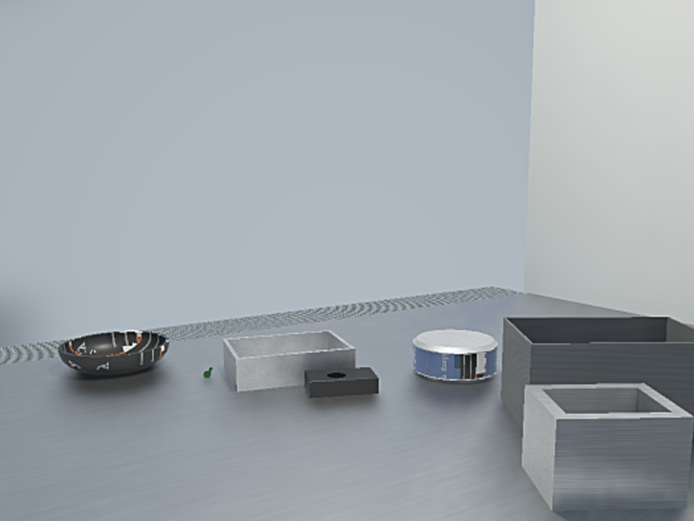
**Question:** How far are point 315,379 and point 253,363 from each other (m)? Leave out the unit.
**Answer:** 0.062

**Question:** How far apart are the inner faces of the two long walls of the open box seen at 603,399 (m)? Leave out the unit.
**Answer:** 0.048

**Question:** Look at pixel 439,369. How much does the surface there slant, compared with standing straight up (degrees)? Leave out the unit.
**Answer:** 0

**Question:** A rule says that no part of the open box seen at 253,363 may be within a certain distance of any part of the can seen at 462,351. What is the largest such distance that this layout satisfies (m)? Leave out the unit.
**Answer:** 0.061

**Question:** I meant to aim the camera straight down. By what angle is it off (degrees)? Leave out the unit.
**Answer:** 83

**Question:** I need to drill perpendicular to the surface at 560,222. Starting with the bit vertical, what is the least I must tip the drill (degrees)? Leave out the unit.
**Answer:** 90

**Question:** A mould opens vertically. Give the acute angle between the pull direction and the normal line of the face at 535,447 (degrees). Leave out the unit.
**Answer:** 90

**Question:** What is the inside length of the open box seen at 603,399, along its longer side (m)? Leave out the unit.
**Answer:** 0.065

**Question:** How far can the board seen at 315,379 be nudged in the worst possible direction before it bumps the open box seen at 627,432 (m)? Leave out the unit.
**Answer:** 0.183

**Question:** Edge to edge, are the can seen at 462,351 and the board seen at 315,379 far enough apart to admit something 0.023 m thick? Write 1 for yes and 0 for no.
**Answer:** 1

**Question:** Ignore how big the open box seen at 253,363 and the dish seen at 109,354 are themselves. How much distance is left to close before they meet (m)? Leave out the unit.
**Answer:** 0.062

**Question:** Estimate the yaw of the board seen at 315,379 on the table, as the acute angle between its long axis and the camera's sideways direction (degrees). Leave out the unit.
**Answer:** 10

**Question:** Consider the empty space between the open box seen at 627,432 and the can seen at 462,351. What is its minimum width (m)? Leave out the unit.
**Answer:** 0.184

